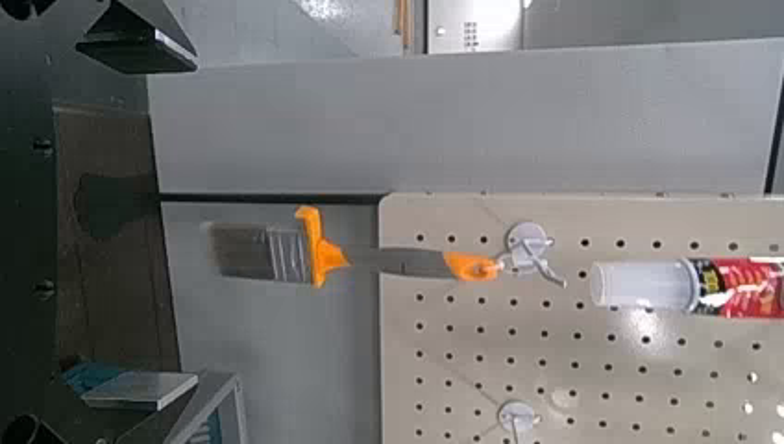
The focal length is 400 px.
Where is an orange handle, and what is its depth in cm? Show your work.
Location: (474, 269)
Endpoints: (448, 265), (498, 271)
Span in pixels = sqrt((498 - 448)^2 + (271 - 265)^2) = 50 px
Real span ≈ 3.8 cm
Distance from the camera = focal length * real span / span in pixels = 400 * 3.8 / 50 = 30.4 cm
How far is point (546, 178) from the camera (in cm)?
37.1
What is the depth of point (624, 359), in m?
0.361
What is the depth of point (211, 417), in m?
0.346
